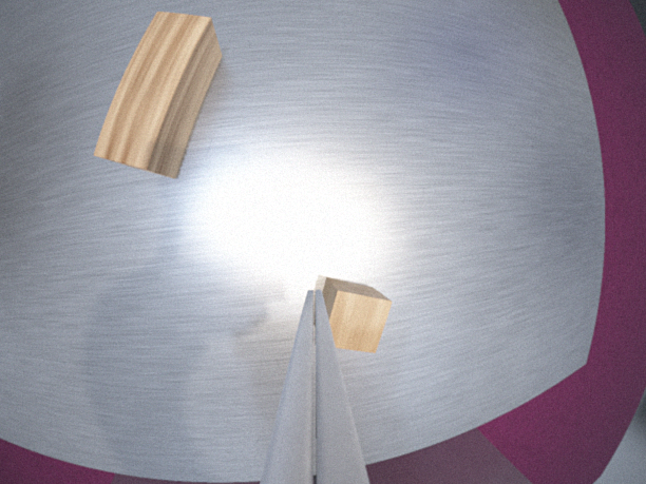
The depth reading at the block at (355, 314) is 17 centimetres.
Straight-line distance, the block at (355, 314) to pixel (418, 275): 7 centimetres.
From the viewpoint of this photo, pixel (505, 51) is 22 centimetres away.
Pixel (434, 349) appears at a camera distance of 23 centimetres.
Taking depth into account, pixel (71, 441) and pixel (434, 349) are 39 centimetres apart.
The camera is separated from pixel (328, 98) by 19 centimetres.
